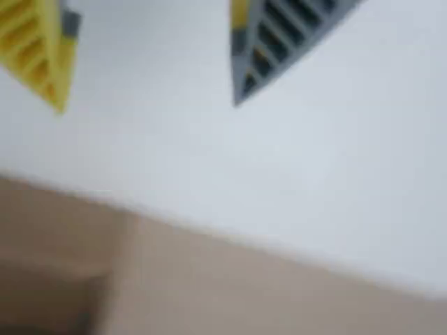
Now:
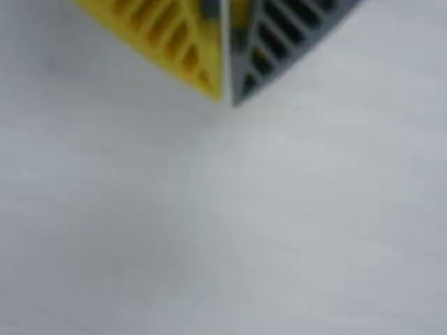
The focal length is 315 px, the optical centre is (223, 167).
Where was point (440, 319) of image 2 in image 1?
out of view
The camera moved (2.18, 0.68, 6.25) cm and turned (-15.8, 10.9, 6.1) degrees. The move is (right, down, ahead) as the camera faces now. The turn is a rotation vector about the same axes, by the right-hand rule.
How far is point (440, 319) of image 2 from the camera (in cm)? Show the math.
Match in image 1: out of view, so can't triangulate
Depth ≈ 15.8 cm
